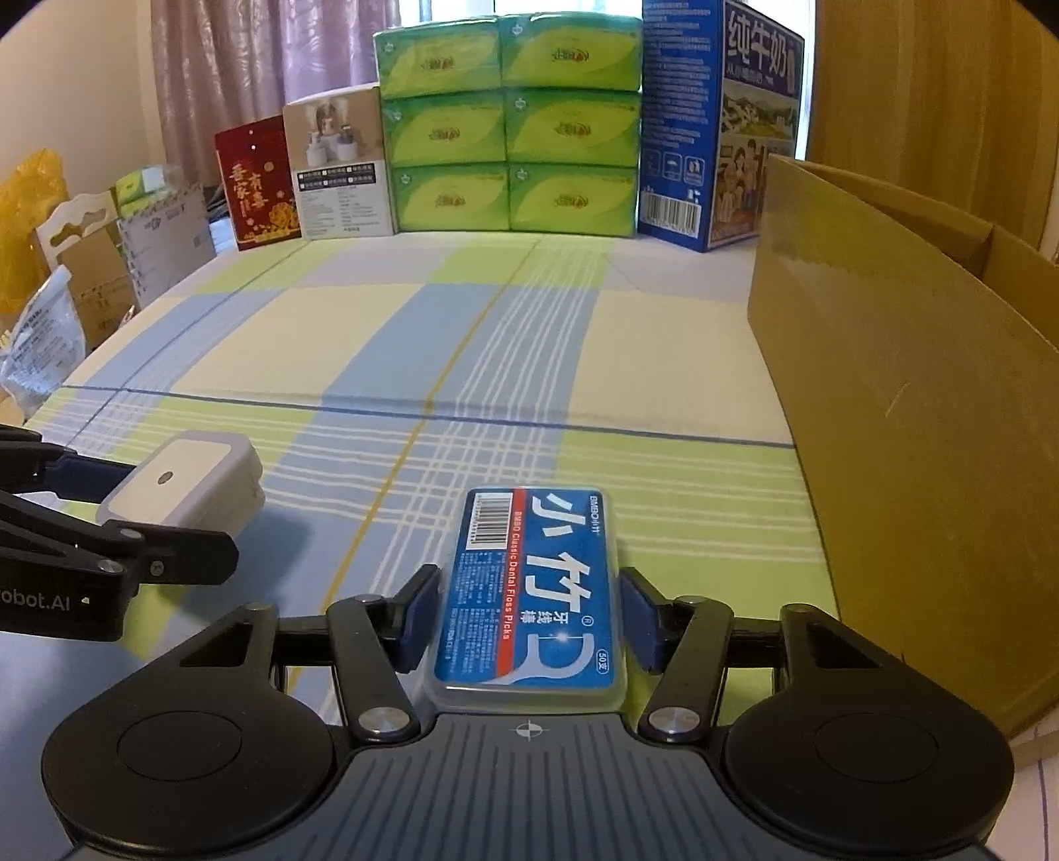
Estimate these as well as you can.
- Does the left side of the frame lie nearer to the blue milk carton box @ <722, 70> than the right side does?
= no
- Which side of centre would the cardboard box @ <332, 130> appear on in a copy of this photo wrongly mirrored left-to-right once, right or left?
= right
